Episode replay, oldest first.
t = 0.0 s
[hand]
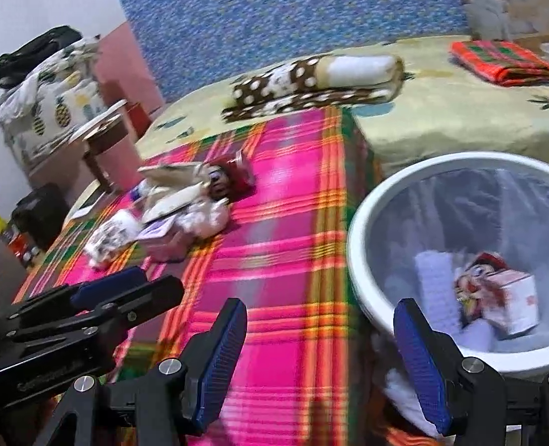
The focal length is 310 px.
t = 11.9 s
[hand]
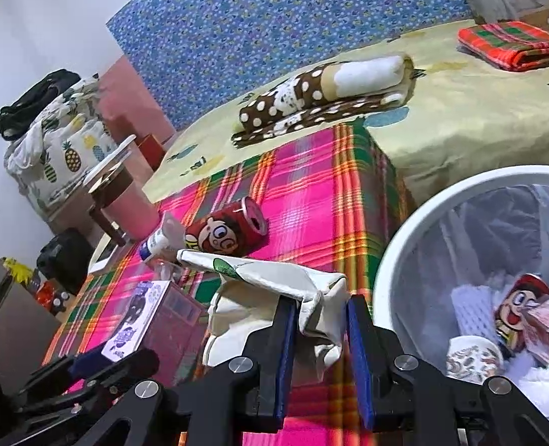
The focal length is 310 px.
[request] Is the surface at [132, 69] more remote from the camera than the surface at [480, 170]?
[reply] yes
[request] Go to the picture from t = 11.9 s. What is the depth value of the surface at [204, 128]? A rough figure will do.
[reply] about 133 cm
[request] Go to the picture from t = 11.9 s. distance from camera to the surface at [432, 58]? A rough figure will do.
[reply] about 78 cm
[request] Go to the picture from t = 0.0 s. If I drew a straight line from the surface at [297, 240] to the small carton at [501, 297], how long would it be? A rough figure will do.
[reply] about 20 cm
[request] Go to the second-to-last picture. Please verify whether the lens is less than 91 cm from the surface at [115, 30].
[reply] no
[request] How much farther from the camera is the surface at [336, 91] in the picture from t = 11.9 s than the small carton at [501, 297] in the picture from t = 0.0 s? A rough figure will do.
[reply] 46 cm
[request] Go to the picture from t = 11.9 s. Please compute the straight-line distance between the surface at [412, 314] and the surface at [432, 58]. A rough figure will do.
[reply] about 89 cm
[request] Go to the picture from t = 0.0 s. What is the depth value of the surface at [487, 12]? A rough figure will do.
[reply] about 77 cm
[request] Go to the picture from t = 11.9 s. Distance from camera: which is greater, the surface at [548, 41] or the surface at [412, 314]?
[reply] the surface at [548, 41]
